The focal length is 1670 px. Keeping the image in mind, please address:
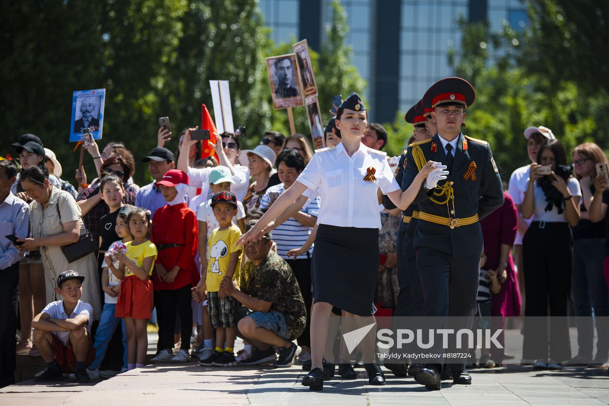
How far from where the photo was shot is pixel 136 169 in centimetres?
4306

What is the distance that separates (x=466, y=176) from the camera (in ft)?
40.9

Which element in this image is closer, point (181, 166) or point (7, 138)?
point (181, 166)

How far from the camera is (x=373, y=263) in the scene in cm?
1246

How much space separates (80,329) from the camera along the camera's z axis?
620 inches

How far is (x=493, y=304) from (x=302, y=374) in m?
3.76

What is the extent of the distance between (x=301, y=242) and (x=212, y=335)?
1293 mm

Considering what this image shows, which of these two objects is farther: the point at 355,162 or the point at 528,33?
the point at 528,33

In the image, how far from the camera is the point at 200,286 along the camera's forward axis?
52.3 feet

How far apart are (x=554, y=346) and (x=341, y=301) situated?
506cm

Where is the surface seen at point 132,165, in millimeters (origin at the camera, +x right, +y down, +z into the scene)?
(-1887, -416, 18328)

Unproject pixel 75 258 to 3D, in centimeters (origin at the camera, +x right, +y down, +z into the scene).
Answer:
(-223, 54, 1623)

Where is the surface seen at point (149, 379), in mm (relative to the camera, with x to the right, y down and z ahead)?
(-1197, 1363, 12898)

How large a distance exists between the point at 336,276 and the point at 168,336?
445 centimetres

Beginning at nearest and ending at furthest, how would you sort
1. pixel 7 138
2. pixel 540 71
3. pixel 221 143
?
pixel 221 143
pixel 7 138
pixel 540 71

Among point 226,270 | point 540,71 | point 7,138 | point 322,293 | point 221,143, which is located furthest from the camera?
point 540,71

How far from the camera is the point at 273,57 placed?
20875mm

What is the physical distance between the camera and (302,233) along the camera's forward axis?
16.2 metres

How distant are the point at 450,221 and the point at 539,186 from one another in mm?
4832

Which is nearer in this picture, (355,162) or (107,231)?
(355,162)

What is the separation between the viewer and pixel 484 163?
12.7 m

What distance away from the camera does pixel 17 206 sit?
53.6 ft

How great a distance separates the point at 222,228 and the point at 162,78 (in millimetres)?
32722
